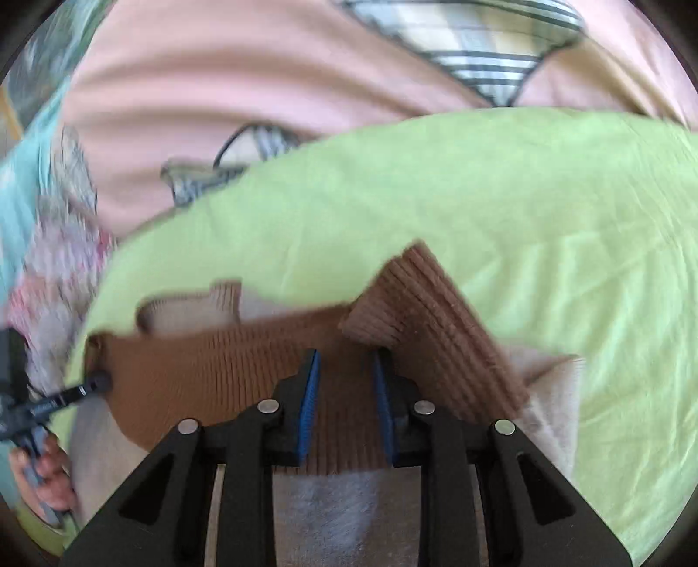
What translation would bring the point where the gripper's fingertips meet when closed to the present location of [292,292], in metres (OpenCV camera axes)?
(-0.035, -0.035, 0.040)

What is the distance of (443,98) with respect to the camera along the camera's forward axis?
16.9 centimetres

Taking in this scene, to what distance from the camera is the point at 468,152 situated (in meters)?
0.157

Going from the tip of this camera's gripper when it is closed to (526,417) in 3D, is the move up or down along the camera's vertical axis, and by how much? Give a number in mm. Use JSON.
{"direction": "down", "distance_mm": 18}

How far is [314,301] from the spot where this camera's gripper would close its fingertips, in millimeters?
48

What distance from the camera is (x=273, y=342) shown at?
0.464ft

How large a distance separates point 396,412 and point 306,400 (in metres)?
0.029

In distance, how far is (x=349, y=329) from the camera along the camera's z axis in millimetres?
123

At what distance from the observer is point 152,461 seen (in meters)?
0.047

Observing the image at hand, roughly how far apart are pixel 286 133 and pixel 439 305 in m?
0.219

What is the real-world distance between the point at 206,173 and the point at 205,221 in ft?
0.214

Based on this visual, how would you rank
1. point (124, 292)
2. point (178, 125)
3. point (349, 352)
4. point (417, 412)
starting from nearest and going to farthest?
1. point (417, 412)
2. point (349, 352)
3. point (178, 125)
4. point (124, 292)

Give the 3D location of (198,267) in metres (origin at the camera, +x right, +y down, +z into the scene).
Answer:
(-0.141, -0.021, 0.228)

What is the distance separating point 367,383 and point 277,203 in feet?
0.547

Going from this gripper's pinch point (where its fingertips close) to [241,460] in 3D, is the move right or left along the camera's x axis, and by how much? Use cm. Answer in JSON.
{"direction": "left", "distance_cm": 2.7}

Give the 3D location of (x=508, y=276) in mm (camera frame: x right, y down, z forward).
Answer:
(85, -7, 122)

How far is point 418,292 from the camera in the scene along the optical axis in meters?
0.100

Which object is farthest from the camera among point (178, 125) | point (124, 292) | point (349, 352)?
point (124, 292)

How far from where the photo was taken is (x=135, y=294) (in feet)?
0.880

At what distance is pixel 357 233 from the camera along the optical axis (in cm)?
17.1

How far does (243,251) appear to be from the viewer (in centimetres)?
20.9

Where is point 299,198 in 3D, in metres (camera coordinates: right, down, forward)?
(-0.038, -0.073, 0.206)

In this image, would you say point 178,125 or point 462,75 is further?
point 178,125

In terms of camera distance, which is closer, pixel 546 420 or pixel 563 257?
pixel 546 420

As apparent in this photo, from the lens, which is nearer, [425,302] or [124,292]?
[425,302]

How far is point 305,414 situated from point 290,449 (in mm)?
15

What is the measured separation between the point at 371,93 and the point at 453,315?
0.193 meters
